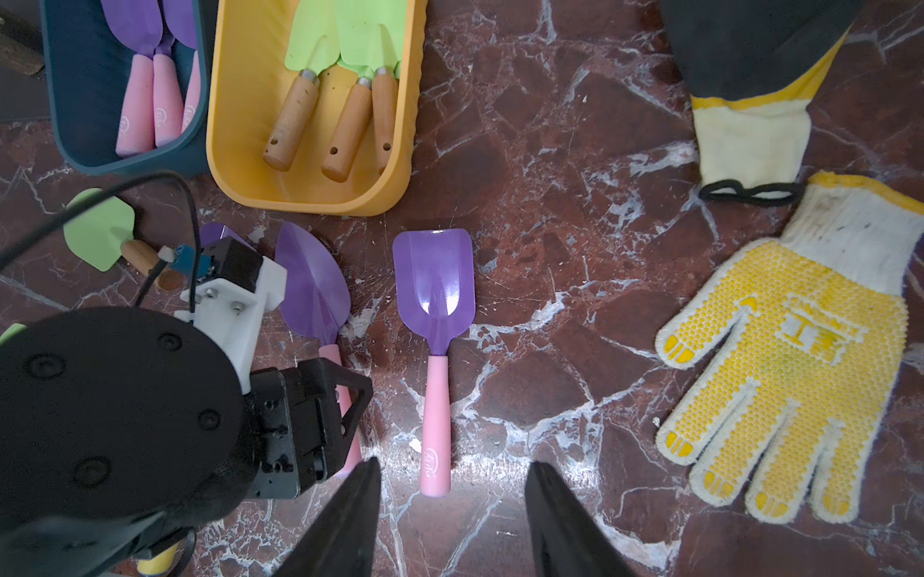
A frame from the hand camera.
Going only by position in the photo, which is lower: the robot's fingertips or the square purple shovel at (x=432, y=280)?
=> In the photo, the robot's fingertips appear lower than the square purple shovel at (x=432, y=280).
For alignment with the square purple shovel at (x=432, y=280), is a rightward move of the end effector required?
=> No.
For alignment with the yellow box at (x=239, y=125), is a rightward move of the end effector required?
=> No.
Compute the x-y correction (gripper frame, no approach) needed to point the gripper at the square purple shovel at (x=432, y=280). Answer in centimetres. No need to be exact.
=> It's 2 centimetres left and 3 centimetres down in the gripper's frame.
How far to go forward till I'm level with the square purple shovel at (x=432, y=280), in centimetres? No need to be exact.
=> That'd be 19 centimetres.
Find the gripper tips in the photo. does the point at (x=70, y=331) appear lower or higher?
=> In the photo, the point at (x=70, y=331) appears higher than the gripper tips.
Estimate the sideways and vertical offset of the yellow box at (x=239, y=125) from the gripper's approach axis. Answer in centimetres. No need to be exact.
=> To center the yellow box at (x=239, y=125) on the tool axis, the gripper moves 19 centimetres left and 8 centimetres up.
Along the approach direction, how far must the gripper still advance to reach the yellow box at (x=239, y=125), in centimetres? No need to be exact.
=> Still 25 centimetres.
